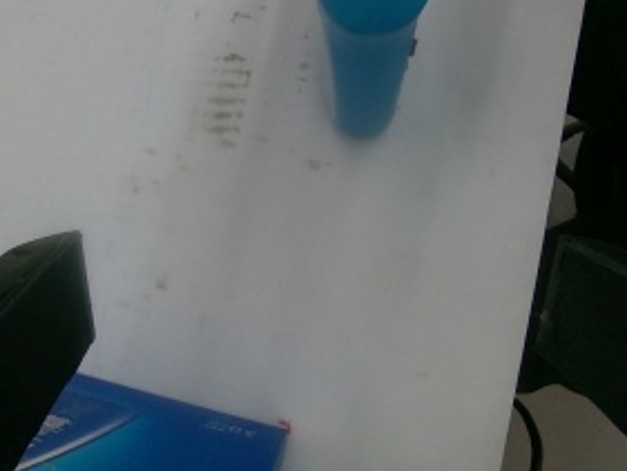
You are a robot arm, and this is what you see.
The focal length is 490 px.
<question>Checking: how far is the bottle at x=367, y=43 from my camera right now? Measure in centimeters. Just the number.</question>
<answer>21.4</answer>
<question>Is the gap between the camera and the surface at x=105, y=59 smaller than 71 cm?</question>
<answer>Yep.</answer>
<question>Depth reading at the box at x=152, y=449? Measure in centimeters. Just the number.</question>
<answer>26.2</answer>
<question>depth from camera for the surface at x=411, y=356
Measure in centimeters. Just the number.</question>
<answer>34.1</answer>
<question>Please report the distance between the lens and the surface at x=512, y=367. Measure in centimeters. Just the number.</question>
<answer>33.8</answer>
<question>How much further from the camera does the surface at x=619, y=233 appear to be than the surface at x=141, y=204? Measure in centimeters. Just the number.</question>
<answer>13.7</answer>
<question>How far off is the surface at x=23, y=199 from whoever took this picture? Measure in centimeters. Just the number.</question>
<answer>36.5</answer>
